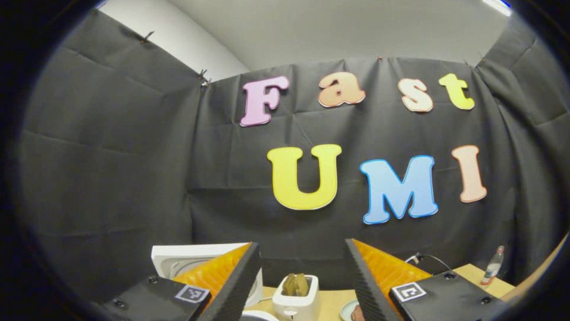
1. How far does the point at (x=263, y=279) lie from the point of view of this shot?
80.1 centimetres or so.
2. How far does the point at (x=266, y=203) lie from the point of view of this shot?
87.1 centimetres or so.
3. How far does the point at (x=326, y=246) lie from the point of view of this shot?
75.0 centimetres or so.
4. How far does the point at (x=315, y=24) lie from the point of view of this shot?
184.4 centimetres or so.
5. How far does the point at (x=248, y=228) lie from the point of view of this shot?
86.8 centimetres or so.
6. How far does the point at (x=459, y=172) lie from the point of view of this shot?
58.6 centimetres or so.
